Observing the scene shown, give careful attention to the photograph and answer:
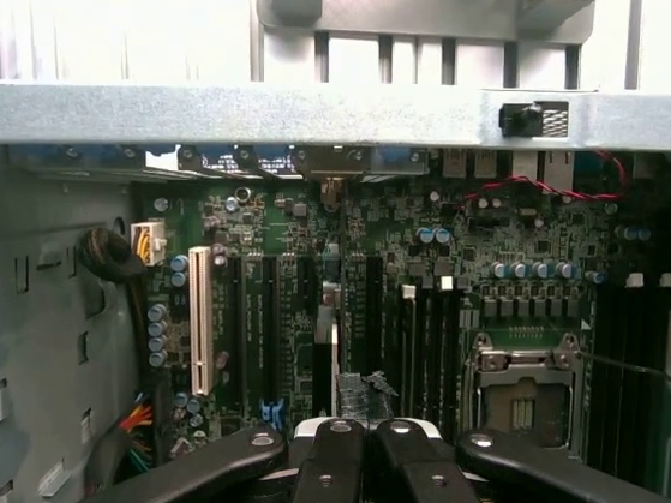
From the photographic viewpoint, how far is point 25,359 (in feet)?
0.598

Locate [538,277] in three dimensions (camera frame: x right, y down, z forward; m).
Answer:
(0.124, 0.016, 0.287)

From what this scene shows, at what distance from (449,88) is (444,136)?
0.043 feet

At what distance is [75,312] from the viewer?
0.218 meters

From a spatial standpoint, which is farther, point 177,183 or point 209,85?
point 177,183

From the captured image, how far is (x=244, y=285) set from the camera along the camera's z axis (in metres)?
0.282

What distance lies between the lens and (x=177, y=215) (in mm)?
278

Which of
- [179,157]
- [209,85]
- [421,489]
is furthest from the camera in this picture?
[179,157]

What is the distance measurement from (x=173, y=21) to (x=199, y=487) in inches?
11.03

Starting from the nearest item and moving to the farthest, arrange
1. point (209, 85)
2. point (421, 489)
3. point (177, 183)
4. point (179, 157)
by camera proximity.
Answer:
point (421, 489), point (209, 85), point (179, 157), point (177, 183)

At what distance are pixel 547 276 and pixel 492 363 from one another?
6.3 cm

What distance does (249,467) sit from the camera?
0.292 feet

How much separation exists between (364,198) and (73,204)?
0.152 meters

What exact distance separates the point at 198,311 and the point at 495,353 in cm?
17.9

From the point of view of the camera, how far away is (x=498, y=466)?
0.090 meters

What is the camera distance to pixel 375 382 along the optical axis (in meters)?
0.286

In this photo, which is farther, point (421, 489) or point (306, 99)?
point (306, 99)

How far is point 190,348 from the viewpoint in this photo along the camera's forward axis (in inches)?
11.29

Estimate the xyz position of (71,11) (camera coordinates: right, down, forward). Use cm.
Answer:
(-15.9, -14.4, 28.0)

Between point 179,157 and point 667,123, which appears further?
point 179,157

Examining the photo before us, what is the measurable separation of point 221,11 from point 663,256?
0.309 m

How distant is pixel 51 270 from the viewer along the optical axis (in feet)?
0.651

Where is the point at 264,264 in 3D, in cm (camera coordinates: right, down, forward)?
(-4.2, 0.8, 28.1)
